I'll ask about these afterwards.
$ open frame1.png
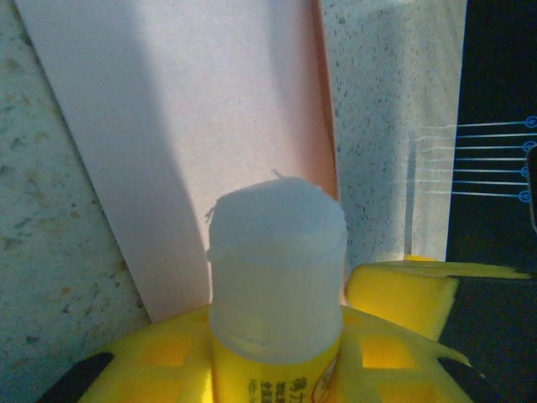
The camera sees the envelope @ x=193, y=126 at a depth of 8.9 centimetres.
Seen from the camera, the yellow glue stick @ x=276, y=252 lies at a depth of 4.6 centimetres.
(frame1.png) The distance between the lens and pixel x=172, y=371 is 6.0 centimetres.
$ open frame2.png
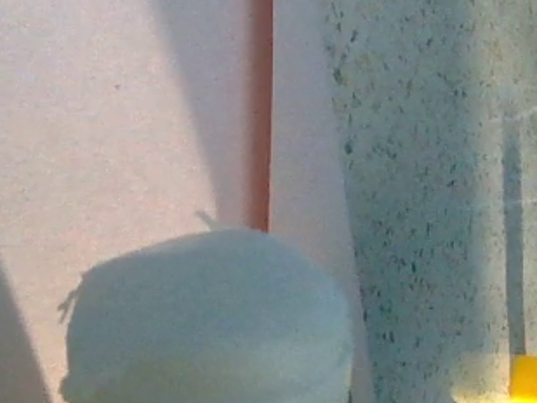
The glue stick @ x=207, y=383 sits 4.5 centimetres from the camera.
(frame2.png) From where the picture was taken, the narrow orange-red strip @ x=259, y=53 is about 14.0 centimetres away.
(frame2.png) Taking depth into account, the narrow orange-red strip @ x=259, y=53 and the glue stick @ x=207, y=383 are 10.4 centimetres apart.
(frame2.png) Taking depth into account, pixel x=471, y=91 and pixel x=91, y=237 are 18.7 centimetres apart.
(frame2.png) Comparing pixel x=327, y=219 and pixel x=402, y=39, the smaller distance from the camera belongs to pixel x=327, y=219.
